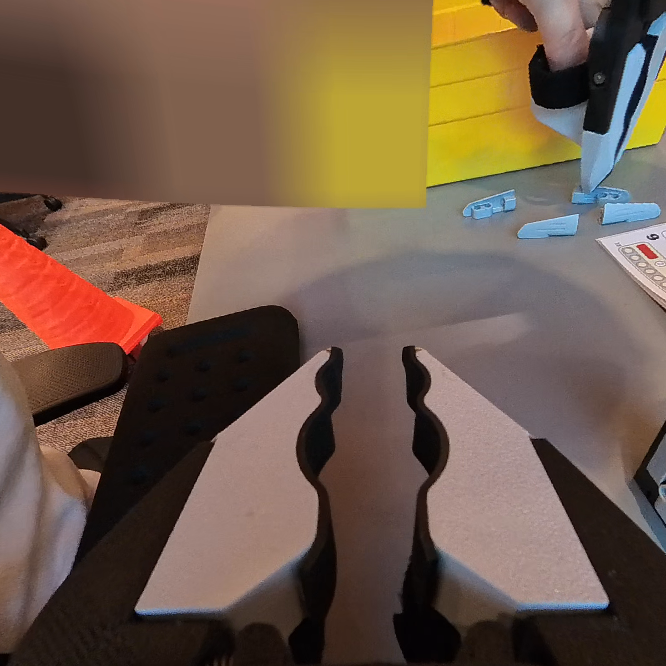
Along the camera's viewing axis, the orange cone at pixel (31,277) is 49 inches out.
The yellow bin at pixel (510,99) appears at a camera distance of 13 inches.
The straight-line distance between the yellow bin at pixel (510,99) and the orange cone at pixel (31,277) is 49 inches.
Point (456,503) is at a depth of 3 inches.
